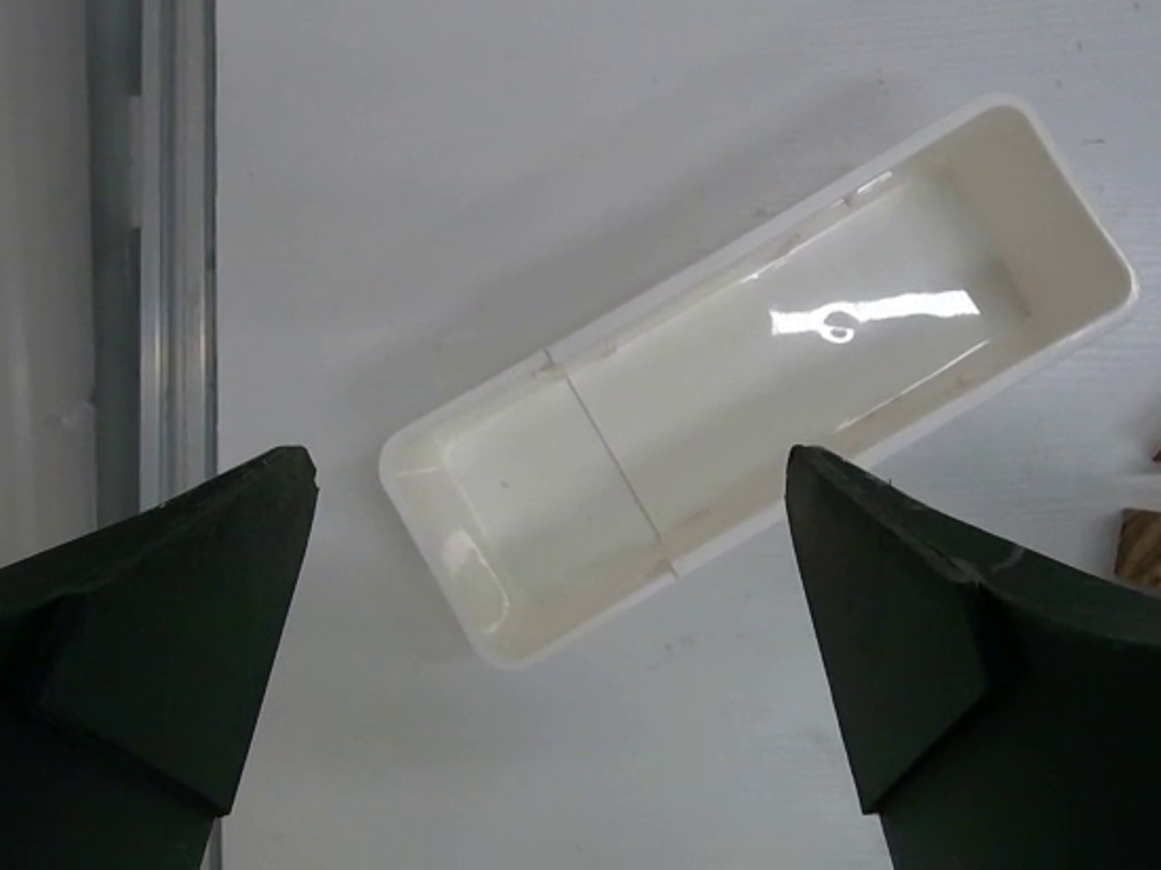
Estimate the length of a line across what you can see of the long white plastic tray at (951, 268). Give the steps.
Physical size ≈ 27.6 cm
Edges: (432, 565), (1077, 195)
Size in the image = √((1077 − 432)² + (565 − 195)²) = 744 px
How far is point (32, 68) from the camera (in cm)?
40.7
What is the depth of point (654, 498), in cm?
35.8
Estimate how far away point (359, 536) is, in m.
0.366
